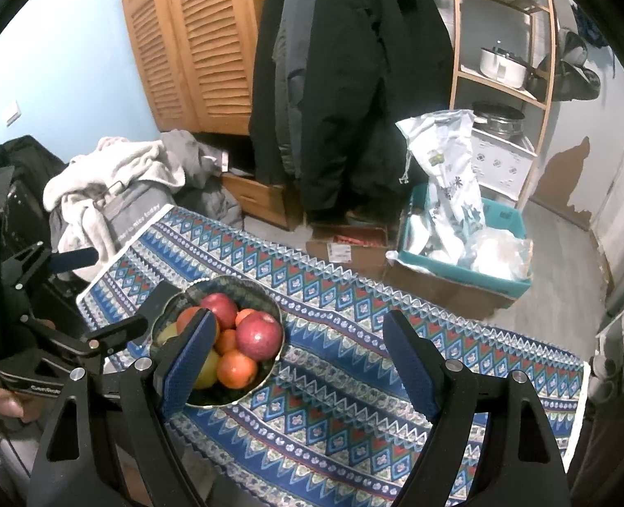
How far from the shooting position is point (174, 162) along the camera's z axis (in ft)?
2.292

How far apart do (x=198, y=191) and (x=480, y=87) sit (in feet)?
3.828

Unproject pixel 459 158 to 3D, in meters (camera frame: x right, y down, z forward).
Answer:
(0.362, -0.227, 0.512)

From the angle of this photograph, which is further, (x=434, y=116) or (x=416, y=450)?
(x=434, y=116)

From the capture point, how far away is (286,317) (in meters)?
0.434

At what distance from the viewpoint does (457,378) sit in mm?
69

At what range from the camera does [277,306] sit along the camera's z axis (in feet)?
1.297

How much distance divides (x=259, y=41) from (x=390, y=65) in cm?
34.2

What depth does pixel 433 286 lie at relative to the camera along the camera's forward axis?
553mm

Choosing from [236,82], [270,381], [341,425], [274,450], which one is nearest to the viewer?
[274,450]

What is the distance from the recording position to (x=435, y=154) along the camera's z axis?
17.78 inches

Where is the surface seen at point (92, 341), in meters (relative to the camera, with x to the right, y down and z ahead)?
(-0.130, 0.055, 0.102)

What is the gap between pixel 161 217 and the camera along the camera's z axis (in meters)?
0.608

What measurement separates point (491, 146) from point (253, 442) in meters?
0.825

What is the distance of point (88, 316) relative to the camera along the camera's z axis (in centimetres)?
41.0

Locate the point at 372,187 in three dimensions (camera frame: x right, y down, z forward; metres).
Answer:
(0.165, -0.177, 0.660)

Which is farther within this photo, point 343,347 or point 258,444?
point 343,347

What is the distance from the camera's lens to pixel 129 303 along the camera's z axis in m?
0.459

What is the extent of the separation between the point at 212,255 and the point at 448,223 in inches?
21.62

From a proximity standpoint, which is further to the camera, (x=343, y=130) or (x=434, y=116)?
(x=343, y=130)

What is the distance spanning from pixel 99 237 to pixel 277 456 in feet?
2.073

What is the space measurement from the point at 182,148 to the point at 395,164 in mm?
724

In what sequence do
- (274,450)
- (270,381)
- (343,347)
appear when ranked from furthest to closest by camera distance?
(343,347)
(270,381)
(274,450)
